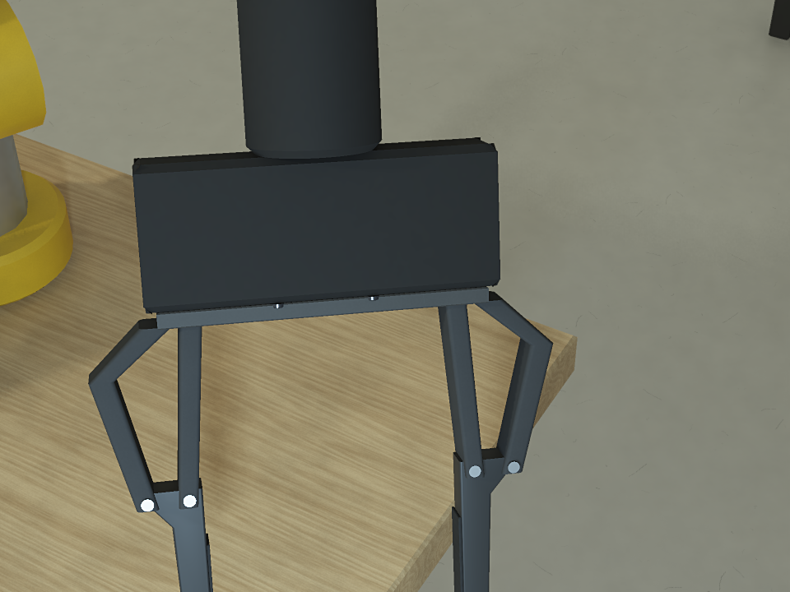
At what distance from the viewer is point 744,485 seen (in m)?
1.790

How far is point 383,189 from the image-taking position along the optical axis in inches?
19.00

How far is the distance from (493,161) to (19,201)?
16.25 inches

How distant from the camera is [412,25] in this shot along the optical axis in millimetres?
2720

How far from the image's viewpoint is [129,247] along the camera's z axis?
85.5 cm

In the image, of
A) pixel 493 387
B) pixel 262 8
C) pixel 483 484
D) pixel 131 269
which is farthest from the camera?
pixel 131 269

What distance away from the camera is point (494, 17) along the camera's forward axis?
274.0 centimetres

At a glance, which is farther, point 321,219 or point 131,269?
point 131,269

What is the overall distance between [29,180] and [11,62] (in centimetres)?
12.0

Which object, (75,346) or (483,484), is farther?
(75,346)

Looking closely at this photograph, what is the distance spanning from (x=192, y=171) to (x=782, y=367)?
5.316 ft

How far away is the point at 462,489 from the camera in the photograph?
520 mm

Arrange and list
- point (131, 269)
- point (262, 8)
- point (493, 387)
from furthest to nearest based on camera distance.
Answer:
1. point (131, 269)
2. point (493, 387)
3. point (262, 8)

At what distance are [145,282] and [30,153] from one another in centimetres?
49.7

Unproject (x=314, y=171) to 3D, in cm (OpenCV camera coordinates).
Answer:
(-2.8, -4.3, 47.7)

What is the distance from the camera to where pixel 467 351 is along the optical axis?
505 mm

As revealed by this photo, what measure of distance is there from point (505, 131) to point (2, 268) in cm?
170.9

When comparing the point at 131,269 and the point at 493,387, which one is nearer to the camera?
the point at 493,387

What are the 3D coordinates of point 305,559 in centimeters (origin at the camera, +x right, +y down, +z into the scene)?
(-4.3, 12.7, 66.7)

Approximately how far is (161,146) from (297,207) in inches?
77.69

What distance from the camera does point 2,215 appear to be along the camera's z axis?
0.802 metres

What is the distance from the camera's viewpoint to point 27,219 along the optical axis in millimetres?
820

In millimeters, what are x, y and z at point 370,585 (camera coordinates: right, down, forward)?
(-12, 137, 655)
